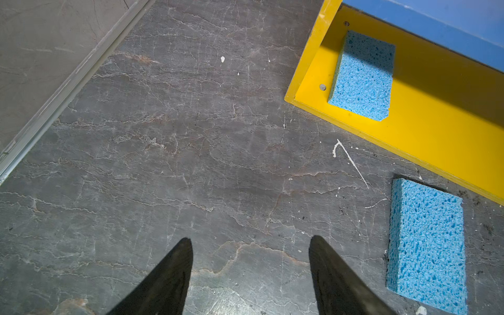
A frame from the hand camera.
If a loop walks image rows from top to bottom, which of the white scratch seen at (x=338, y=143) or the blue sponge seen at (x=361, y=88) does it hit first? the blue sponge
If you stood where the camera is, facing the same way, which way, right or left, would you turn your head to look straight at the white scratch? right
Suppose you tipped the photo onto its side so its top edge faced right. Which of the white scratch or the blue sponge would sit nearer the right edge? the blue sponge
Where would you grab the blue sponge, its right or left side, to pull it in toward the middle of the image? left
